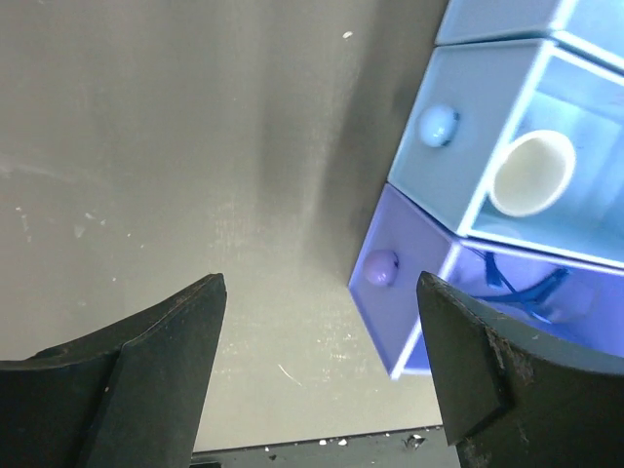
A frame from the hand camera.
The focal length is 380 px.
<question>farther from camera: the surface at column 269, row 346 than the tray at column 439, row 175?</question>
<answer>yes</answer>
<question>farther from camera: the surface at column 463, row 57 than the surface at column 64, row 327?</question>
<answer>no</answer>
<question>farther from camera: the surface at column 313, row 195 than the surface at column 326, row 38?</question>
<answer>yes</answer>
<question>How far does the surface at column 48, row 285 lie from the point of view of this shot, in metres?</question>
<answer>0.203 metres</answer>
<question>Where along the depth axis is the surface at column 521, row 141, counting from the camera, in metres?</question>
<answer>0.180 metres</answer>
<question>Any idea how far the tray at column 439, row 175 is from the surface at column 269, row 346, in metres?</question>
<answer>0.155 metres</answer>
